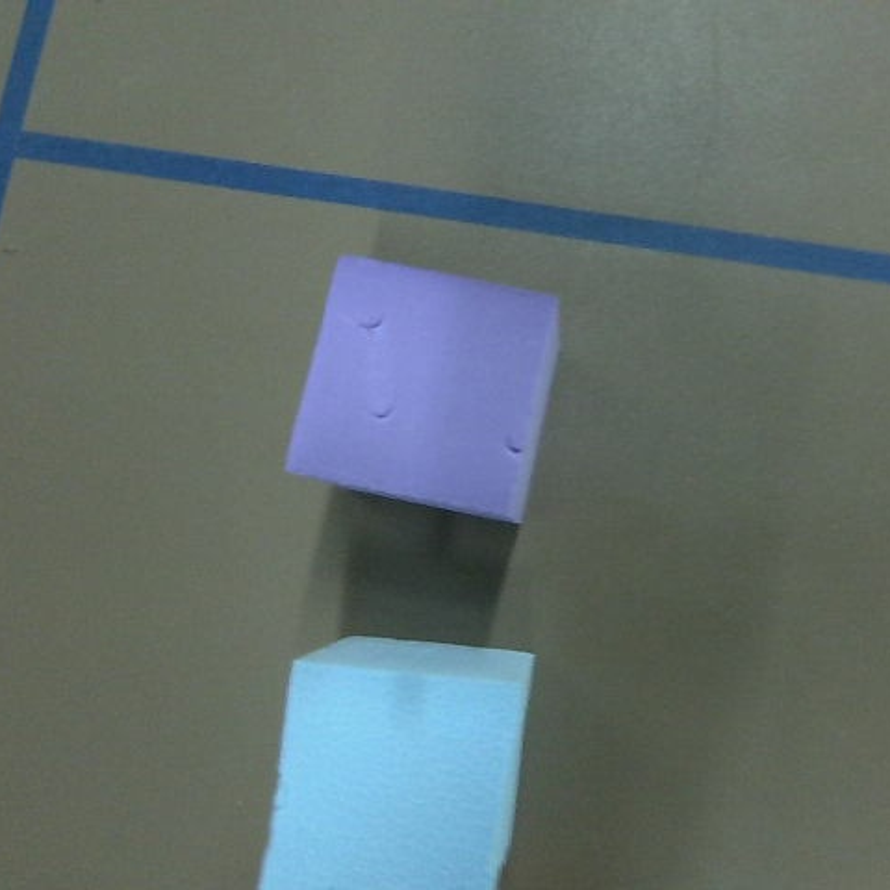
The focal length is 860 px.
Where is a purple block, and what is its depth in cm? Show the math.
Location: (431, 369)
Endpoints: (312, 363), (543, 411)
Size in pixels = √((543 - 312)² + (411 - 363)²) = 236 px
Actual size ≈ 7.6 cm
Depth = focal length · actual size / size in pixels = 860 · 7.6 / 236 = 27.7 cm
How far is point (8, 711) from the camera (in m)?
0.340
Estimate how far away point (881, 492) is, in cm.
34.6
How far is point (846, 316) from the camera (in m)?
0.352
